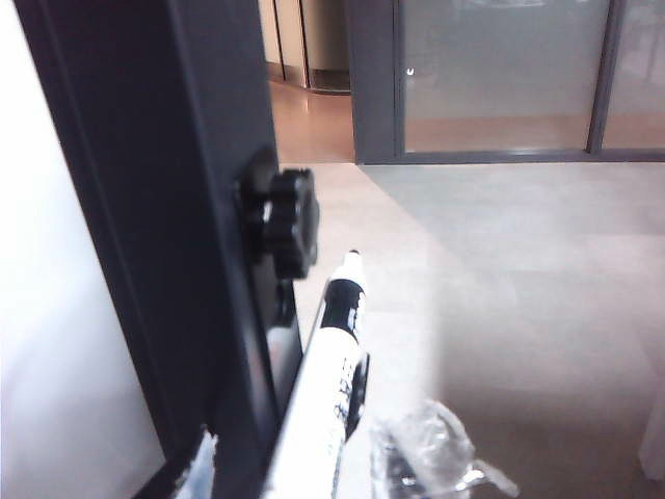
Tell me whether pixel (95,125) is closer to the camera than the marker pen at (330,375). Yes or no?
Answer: Yes.
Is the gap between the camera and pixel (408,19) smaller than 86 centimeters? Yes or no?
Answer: No.
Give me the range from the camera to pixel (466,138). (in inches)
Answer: Seen from the camera, pixel (466,138) lies at a depth of 92.8 inches.
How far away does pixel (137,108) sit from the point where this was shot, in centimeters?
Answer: From the lens, pixel (137,108) is about 7.3 centimeters away.
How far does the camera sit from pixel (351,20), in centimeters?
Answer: From where the picture was taken, pixel (351,20) is about 209.9 centimeters away.
